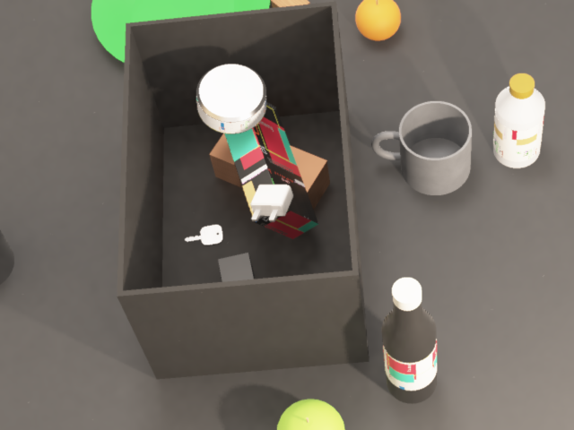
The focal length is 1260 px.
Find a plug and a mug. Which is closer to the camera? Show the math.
Plug: at (271, 202), depth ≈ 146.6 cm
Mug: at (433, 141), depth ≈ 167.1 cm
Compare the depths: 146.6 < 167.1
Answer: plug
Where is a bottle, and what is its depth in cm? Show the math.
Pixel: (409, 345)
Edges: (383, 340), (436, 340)
Apparent span = 436 − 383 = 53 px
Physical span ≈ 5.8 cm
Distance from the camera = focal length × physical span ÷ apparent span = 1260 × 5.8 ÷ 53 = 137.9 cm
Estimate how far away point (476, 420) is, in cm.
146.8
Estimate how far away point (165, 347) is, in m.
1.463
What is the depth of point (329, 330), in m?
1.443
